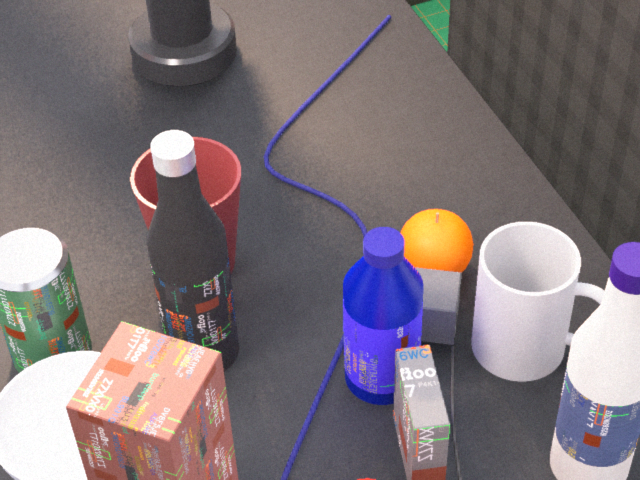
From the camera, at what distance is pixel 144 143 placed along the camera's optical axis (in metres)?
1.22

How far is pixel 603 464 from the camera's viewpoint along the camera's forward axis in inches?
35.61

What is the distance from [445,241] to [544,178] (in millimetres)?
175

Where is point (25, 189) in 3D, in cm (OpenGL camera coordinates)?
(-27.9, 4.8, -118.1)

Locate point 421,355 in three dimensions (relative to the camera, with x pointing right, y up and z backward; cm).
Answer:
(7.5, -8.5, -91.9)

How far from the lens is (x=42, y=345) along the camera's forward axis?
38.72 inches

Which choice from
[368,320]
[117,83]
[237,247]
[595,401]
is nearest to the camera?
[595,401]

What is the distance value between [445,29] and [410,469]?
192.3 cm

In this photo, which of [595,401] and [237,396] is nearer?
[595,401]

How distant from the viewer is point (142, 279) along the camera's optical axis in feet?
3.60

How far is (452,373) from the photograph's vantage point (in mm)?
1015

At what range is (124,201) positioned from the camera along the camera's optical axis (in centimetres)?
116.6

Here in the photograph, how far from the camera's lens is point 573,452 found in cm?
90.8

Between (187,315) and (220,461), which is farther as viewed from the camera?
(187,315)

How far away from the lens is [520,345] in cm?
97.8

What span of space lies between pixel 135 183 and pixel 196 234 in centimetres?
13.8

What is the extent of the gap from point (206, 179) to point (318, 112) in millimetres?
203
